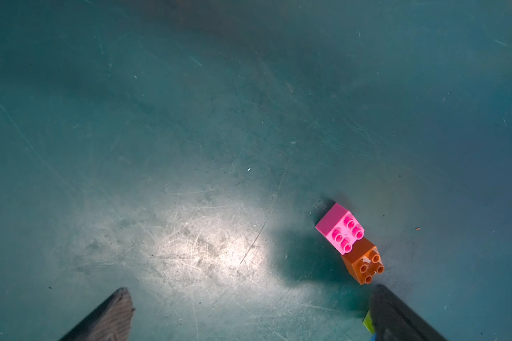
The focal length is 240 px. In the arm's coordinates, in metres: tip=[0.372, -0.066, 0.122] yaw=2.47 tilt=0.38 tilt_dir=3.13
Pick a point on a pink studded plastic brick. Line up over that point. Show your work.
Pink studded plastic brick: at (338, 225)
Spot straight below the gripper: (212, 180)
Offset right in the picture: about 0.109 m
Offset up in the picture: about -0.047 m
Picture right, in the arm's axes = (cos(yaw), sin(yaw)) = (cos(2.47), sin(2.47)) = (-0.783, 0.622)
Picture up, in the arm's axes = (-sin(yaw), cos(yaw)) = (-0.622, -0.783)
Move = offset right * picture right + offset up * picture up = 0.109 * (-0.783, 0.622) + (-0.047) * (-0.622, -0.783) = (-0.056, 0.105) m
Target = tip + move = (0.372, -0.066) + (-0.056, 0.105) = (0.316, 0.039) m
Distance to move = sqrt((-0.056)^2 + 0.105^2) = 0.119 m
Lined up before the move (within 0.02 m)? 0.119 >= 0.02, so no
